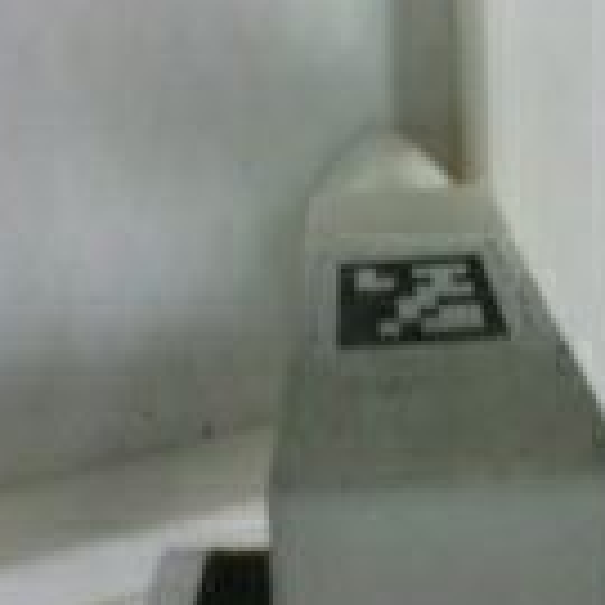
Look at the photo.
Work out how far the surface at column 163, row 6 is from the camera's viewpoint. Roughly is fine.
15 cm
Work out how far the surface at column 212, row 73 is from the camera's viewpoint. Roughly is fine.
15 cm
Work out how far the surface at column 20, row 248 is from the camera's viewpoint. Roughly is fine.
16 cm
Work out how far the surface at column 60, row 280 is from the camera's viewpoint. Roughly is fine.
16 cm
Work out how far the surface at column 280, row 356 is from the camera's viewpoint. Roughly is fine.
16 cm
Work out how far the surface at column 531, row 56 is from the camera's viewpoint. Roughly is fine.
13 cm
